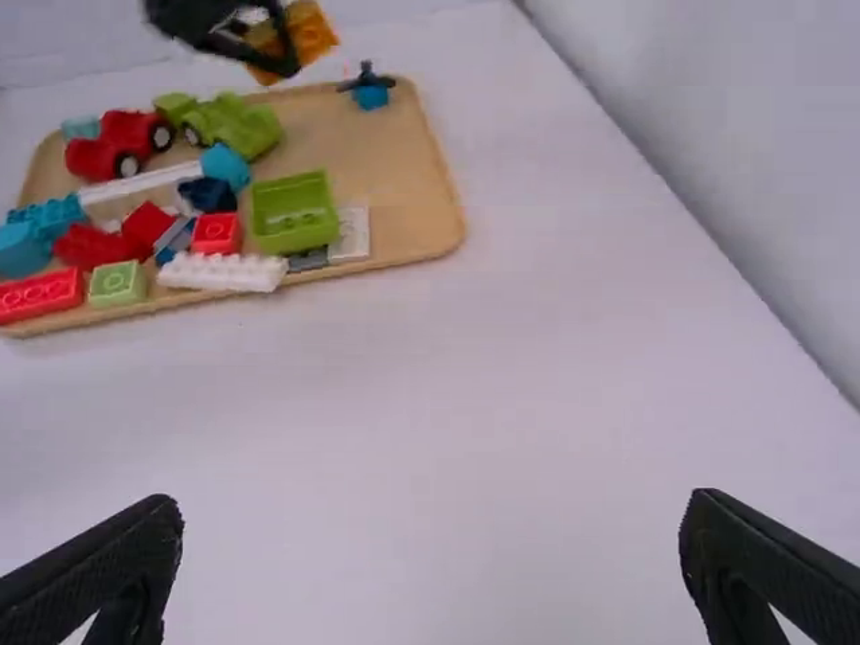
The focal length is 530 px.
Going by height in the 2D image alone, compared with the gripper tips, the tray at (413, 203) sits higher.
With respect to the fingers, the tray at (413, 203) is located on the left.
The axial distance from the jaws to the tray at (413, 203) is 391 millimeters.
